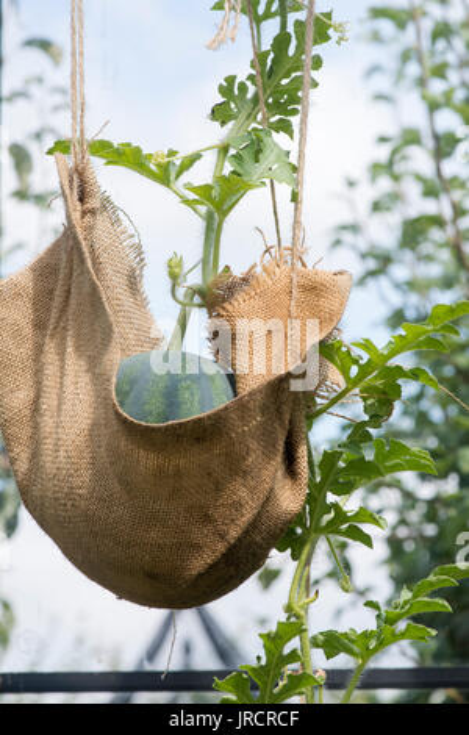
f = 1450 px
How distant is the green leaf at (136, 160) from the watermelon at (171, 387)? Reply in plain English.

About 0.9 ft, straight-line.

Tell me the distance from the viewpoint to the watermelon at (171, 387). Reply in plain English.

4.8 ft or so.

